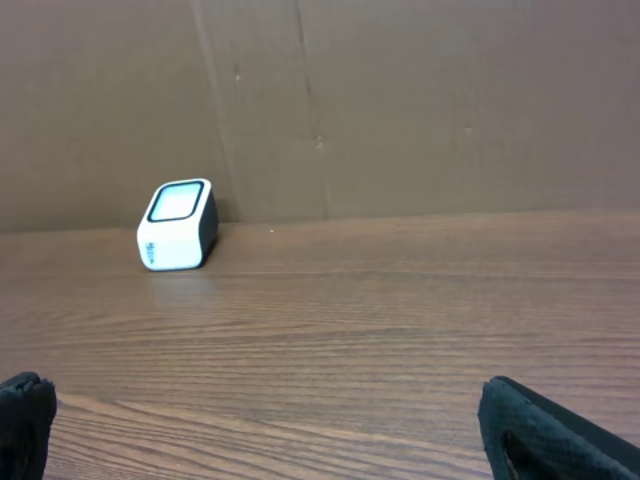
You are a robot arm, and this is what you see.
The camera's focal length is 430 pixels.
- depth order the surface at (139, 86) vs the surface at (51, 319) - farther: surface at (139, 86)
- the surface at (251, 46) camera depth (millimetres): 574
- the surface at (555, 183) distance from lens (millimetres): 573
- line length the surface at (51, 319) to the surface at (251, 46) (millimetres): 437
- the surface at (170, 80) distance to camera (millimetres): 620
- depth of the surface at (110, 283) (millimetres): 563
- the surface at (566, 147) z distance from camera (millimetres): 552
